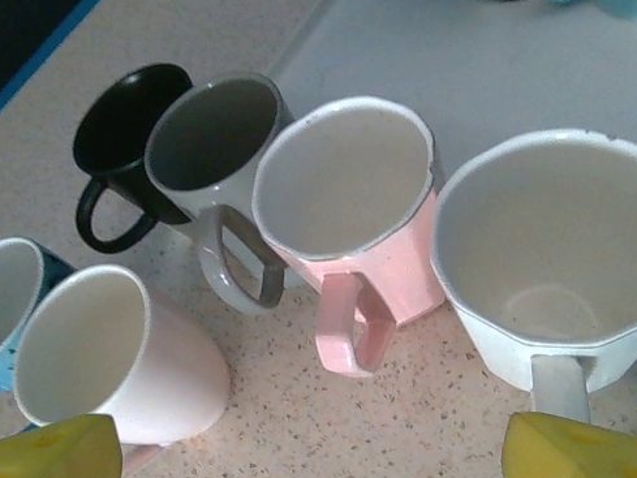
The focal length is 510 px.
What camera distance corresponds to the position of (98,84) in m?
0.552

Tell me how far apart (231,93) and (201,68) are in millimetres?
234

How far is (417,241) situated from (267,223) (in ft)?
0.211

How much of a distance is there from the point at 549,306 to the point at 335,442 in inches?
5.27

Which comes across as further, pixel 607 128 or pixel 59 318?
pixel 607 128

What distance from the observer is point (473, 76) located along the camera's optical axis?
362mm

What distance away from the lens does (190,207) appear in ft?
0.828

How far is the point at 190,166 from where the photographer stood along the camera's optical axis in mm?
293

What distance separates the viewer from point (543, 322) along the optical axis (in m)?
0.265

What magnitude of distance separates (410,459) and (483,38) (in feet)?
0.965

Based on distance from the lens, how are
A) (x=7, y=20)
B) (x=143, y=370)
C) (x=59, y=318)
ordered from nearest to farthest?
(x=143, y=370) → (x=59, y=318) → (x=7, y=20)

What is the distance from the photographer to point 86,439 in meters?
0.079

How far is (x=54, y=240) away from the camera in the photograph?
446mm

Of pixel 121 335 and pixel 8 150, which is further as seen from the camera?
pixel 8 150

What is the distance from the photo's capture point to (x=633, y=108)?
30.6 centimetres

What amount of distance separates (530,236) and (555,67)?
166 millimetres

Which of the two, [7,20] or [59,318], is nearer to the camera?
[59,318]

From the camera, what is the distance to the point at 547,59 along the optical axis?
0.347 meters

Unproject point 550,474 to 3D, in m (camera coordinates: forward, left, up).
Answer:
(0.077, -0.035, -0.036)

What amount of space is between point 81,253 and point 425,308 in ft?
0.998

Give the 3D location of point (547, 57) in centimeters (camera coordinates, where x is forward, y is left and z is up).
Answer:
(34.7, -15.4, 12.2)

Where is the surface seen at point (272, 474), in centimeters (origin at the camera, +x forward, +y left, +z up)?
(27.6, 2.5, -13.0)

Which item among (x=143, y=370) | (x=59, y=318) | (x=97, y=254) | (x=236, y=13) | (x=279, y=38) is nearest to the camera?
(x=143, y=370)
